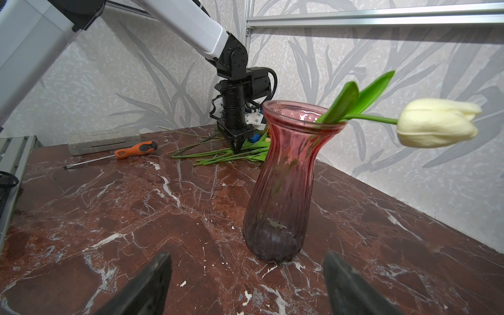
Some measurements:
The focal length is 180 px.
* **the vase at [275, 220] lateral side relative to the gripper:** right
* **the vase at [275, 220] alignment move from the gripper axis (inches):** 1.7 right, 3.6 down
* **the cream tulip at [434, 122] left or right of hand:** right
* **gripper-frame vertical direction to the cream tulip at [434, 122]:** up
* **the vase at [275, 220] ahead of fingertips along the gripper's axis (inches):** 4.6
